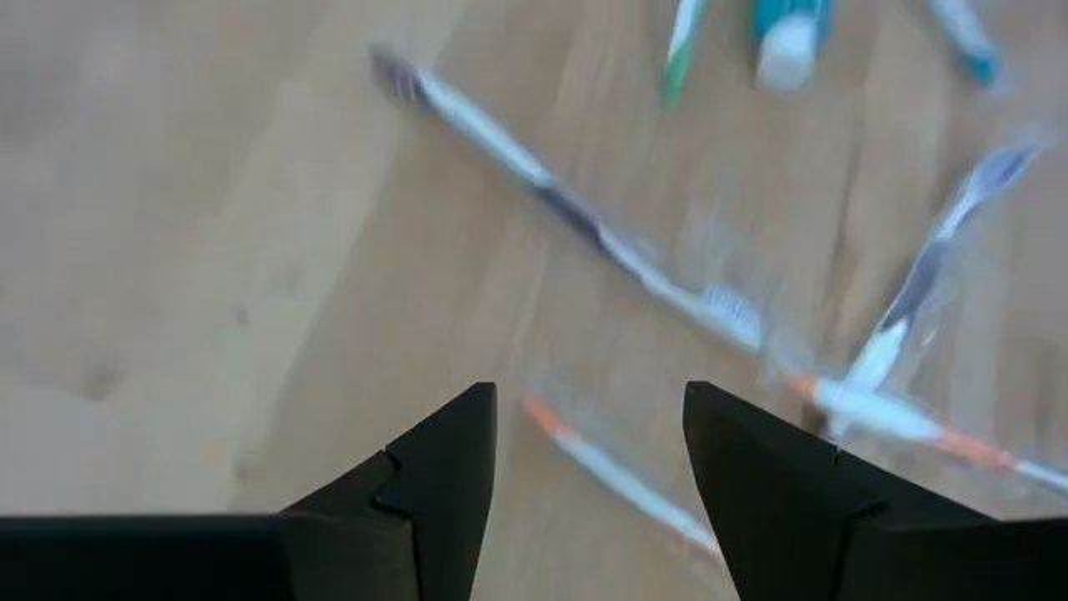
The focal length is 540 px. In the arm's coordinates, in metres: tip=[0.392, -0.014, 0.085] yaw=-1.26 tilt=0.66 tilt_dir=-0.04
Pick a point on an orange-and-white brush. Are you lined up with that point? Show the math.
Orange-and-white brush: at (609, 471)
Going straight down, the gripper lands at: (508, 422)
Error right in the image ~ 0.036 m
Error up in the image ~ -0.017 m
Image right, in the arm's axes = (cos(yaw), sin(yaw)) = (cos(-1.26), sin(-1.26)) = (0.306, -0.952)
Image up, in the arm's axes = (-sin(yaw), cos(yaw)) = (0.952, 0.306)
Move = error right * image right + error up * image up = 0.036 * (0.306, -0.952) + (-0.017) * (0.952, 0.306) = (-0.005, -0.039) m
Target = tip + move = (0.392, -0.014) + (-0.005, -0.039) = (0.387, -0.053) m
Length of the move = sqrt((-0.005)**2 + (-0.039)**2) = 0.039 m
Lined up (within 0.02 m)? 0.039 >= 0.02, so no
